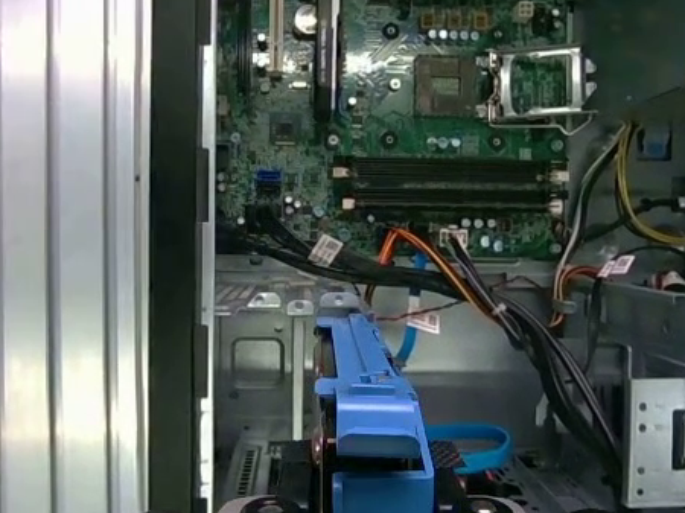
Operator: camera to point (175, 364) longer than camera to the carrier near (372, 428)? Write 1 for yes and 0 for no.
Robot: 1
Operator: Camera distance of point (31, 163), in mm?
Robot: 416mm
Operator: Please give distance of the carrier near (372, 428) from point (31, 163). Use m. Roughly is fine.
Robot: 0.38m
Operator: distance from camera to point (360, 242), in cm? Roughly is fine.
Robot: 41cm
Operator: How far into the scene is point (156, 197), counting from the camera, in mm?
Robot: 250mm
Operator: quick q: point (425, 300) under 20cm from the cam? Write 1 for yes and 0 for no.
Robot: 0
